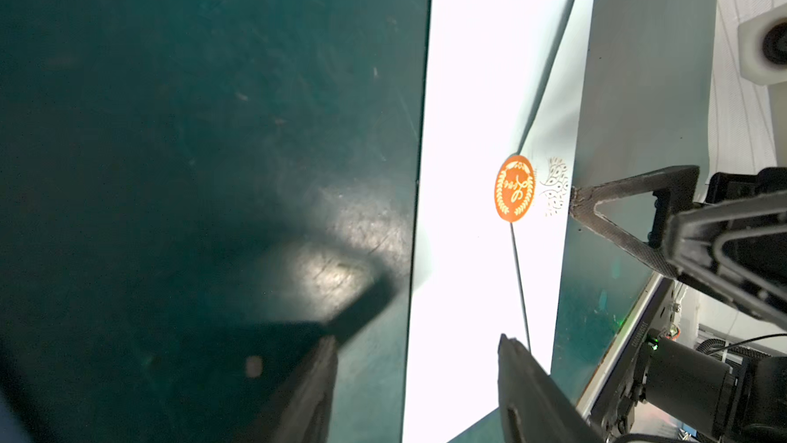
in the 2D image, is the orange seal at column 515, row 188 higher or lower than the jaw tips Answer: Higher
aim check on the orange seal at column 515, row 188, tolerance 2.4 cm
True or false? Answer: False
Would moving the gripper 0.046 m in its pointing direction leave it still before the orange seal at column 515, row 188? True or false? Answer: True
